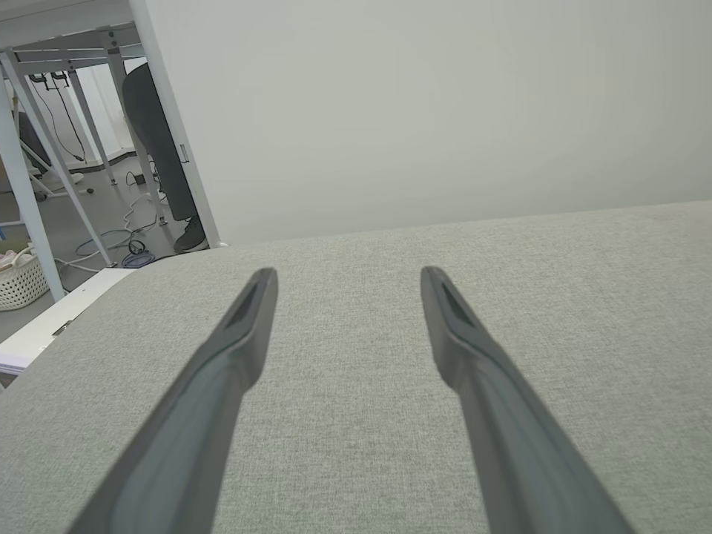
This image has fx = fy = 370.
Input: Find the distance between the spot at (292, 33) and the camera. Roughly is fine. Say it as you would aloud.
Output: fifty-six centimetres
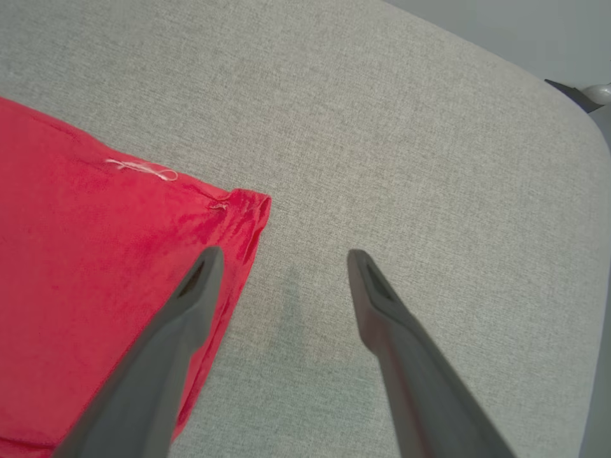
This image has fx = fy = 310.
Input: Find the distance between the spot at (211, 122) and the camera. Roughly is fine. Say it as you would aloud.
Output: nineteen centimetres
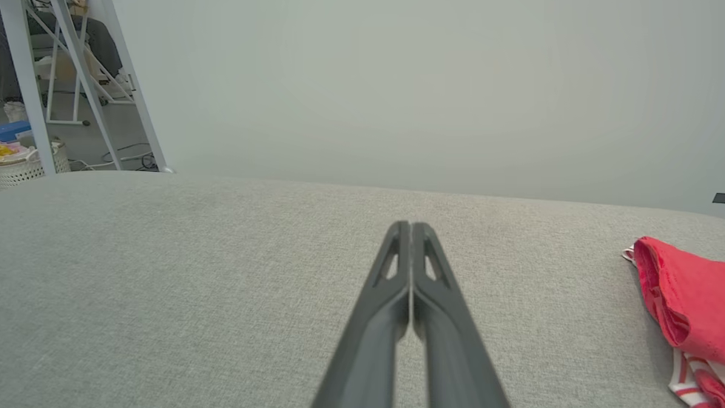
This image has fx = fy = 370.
Input: Find the distance between the spot at (544, 102) and the camera. Roughly is fine. Say it as you would aloud.
Output: fifty-nine centimetres
